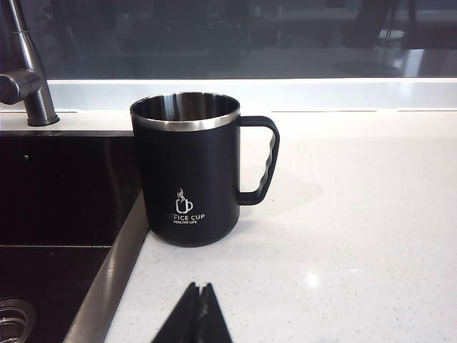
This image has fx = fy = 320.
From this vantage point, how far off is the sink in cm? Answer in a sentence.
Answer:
I'd estimate 50.2 cm.
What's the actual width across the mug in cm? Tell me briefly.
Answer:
About 10.9 cm, judging by the image.
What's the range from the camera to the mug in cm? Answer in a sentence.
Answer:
Its depth is about 23.0 cm.
